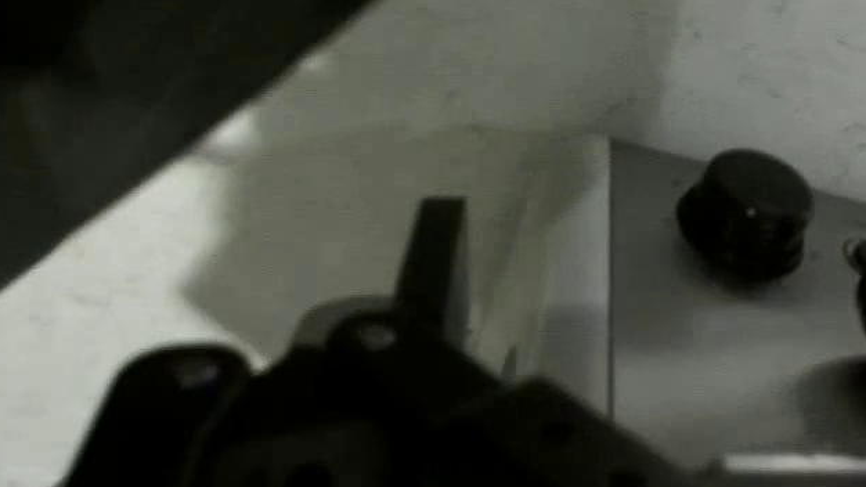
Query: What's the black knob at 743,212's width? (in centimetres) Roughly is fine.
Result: ~3 cm.
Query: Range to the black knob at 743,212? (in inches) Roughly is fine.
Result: ~8 in.
